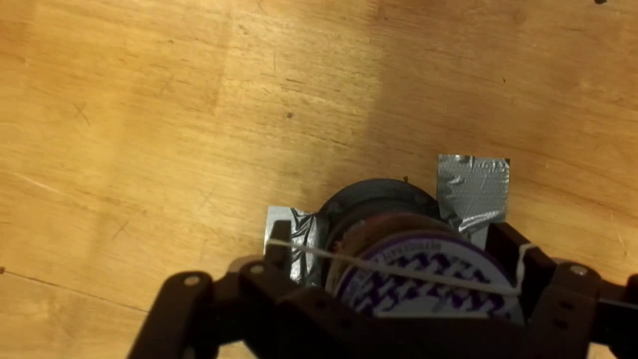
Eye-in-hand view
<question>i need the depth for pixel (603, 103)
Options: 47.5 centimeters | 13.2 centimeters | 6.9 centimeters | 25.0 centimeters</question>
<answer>25.0 centimeters</answer>
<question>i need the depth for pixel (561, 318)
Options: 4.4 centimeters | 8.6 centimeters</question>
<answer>8.6 centimeters</answer>
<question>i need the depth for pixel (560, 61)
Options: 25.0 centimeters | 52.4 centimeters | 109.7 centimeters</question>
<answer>25.0 centimeters</answer>
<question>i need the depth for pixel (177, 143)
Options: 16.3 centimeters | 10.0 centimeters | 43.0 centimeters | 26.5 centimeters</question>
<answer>26.5 centimeters</answer>
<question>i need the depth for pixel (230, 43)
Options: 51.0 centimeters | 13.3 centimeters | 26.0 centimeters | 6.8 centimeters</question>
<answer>26.0 centimeters</answer>
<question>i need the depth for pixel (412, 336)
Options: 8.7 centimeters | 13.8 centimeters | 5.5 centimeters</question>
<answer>8.7 centimeters</answer>
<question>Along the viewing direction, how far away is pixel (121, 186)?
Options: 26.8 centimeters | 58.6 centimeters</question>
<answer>26.8 centimeters</answer>
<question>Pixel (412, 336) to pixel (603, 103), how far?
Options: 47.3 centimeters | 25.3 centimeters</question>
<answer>25.3 centimeters</answer>
